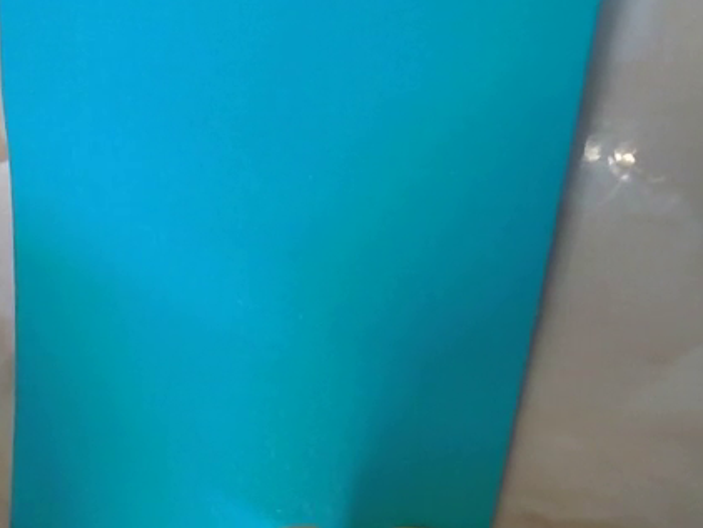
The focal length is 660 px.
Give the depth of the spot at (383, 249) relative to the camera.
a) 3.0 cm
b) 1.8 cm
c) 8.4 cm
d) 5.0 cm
c

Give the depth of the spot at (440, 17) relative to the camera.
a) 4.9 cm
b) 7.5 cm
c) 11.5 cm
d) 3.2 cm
b

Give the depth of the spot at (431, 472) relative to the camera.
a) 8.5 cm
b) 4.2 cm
a

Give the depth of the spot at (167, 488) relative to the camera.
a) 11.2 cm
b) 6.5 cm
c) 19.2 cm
a

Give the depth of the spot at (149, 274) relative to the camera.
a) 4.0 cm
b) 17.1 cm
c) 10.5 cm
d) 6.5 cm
c

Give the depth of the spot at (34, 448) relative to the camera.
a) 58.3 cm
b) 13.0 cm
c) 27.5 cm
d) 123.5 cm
b

